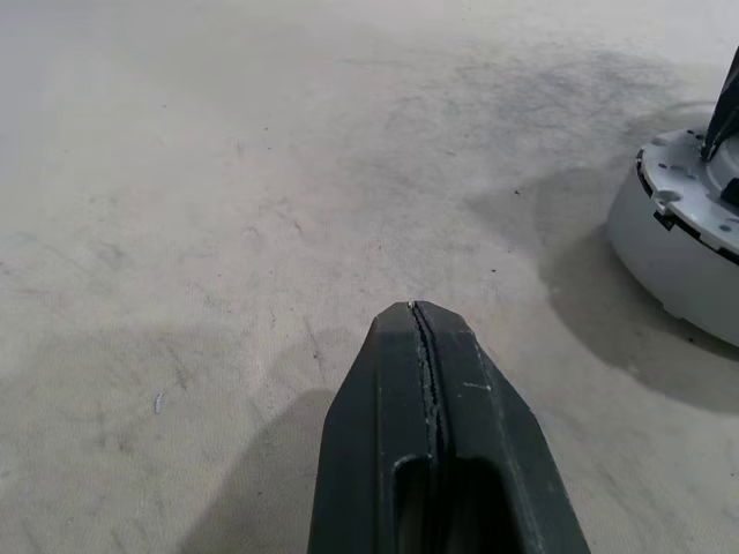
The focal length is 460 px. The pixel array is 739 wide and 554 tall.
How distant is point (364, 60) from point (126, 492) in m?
0.25

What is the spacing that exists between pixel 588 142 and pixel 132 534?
0.23 m

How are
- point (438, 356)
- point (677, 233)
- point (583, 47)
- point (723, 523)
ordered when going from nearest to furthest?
point (438, 356)
point (723, 523)
point (677, 233)
point (583, 47)

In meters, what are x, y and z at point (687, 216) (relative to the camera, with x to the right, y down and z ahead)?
(0.089, -0.018, 0.123)

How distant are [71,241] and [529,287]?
15.1cm

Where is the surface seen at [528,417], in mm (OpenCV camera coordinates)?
(24, 20, 67)

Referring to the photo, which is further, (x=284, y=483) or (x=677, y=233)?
(x=677, y=233)

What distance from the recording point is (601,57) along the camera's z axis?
0.941 feet

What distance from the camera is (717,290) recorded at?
12.1cm

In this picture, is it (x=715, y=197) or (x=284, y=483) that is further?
(x=715, y=197)

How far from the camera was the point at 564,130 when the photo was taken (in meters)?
0.22

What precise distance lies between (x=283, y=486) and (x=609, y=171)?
182 mm

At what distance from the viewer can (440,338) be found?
0.248 ft

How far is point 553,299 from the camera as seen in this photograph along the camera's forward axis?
14.1 cm

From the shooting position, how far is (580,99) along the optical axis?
0.794 ft

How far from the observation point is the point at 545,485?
0.06 m

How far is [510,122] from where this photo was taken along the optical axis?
0.22 m
